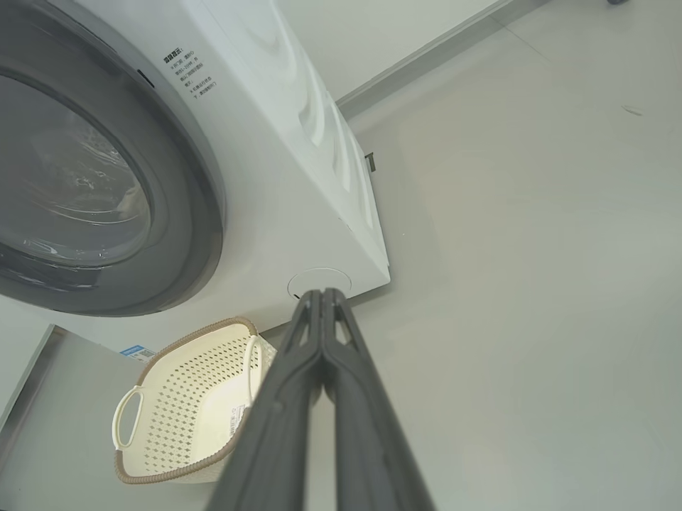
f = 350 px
A string stretched from the point at <216, 353> to the point at <673, 448> would measure 62.4 cm.
From the lens, the point at <351, 62> is about 92.1 cm away.
Checking the point at <7, 228> against the point at <56, 492>, the one with less depth is the point at <7, 228>.
Relative to the camera, the point at <363, 98> is deeper than the point at <484, 490> by 63.8 cm.
